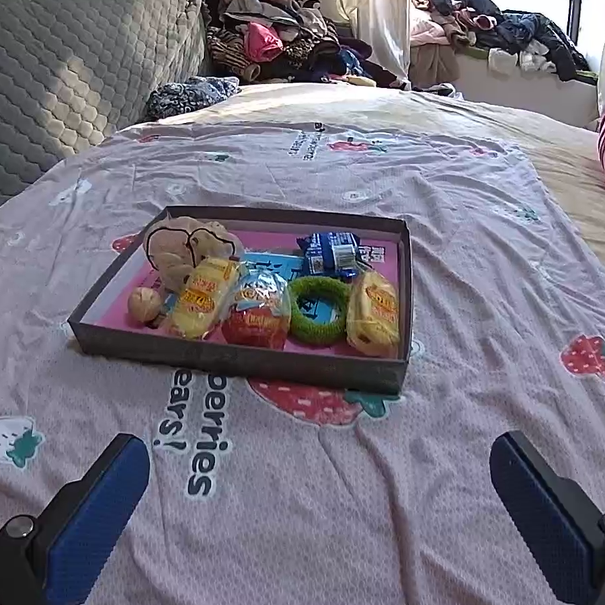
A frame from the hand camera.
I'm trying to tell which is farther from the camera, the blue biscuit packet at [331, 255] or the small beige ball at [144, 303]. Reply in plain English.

Comparing the blue biscuit packet at [331, 255] with the small beige ball at [144, 303], the object at greater depth is the blue biscuit packet.

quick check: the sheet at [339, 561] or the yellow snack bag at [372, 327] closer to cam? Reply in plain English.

Of the sheet at [339, 561] and the yellow snack bag at [372, 327], the lower depth value goes to the sheet.

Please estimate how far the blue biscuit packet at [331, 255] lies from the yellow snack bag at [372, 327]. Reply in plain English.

The estimated distance from the yellow snack bag at [372, 327] to the blue biscuit packet at [331, 255] is 12.3 cm.

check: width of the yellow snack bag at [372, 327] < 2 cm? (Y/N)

N

